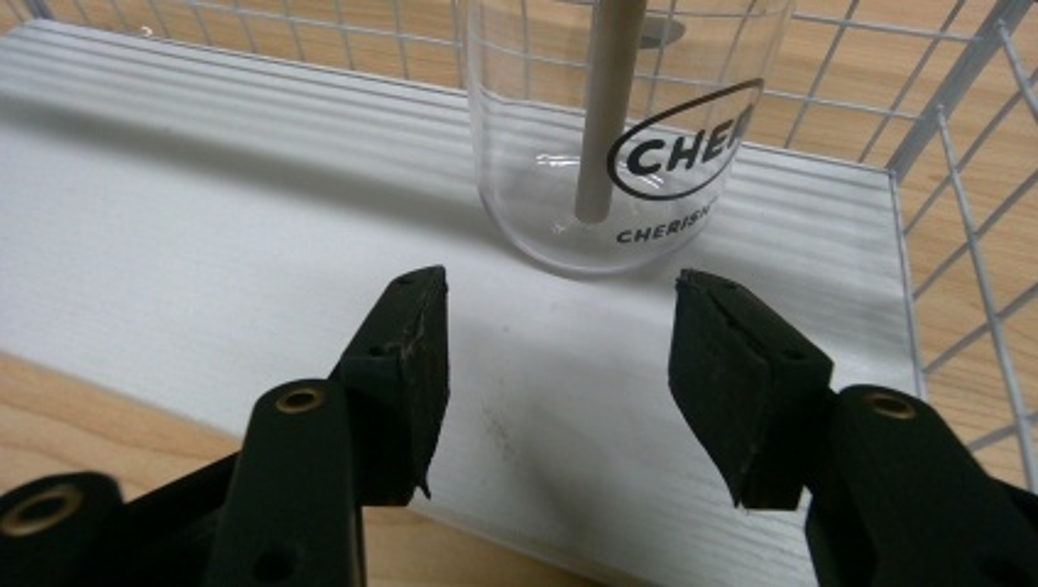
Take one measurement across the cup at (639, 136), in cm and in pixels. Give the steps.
Physical size ~ 6.4 cm
Edge pixels: (473, 136), (740, 136)
Size in pixels = 740 - 473 = 267 px
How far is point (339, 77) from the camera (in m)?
0.22
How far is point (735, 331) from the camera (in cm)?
8.0
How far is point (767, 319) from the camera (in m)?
0.08
